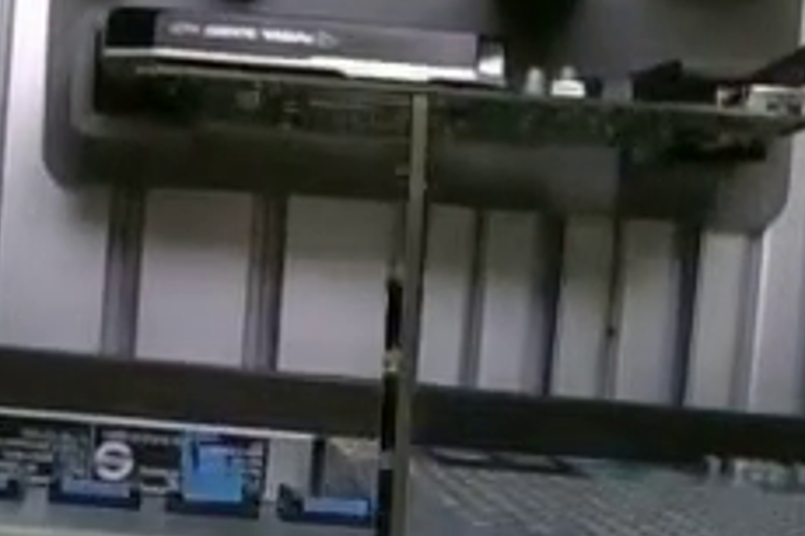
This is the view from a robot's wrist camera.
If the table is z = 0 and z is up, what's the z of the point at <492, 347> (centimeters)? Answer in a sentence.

It's 0 centimetres up.

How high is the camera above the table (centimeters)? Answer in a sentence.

It's 38 centimetres up.

